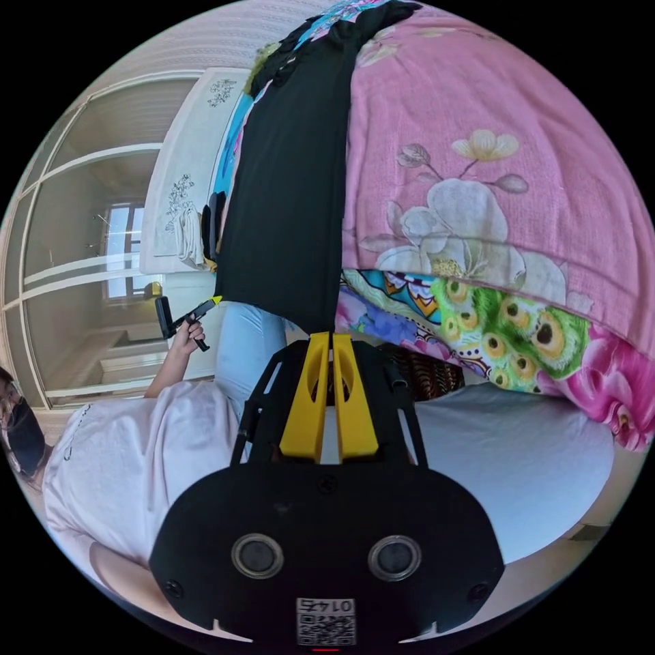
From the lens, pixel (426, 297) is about 14 centimetres away.
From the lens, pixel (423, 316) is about 16 centimetres away.
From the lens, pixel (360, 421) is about 7 centimetres away.
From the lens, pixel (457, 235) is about 10 centimetres away.
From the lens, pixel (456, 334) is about 14 centimetres away.
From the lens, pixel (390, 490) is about 4 centimetres away.
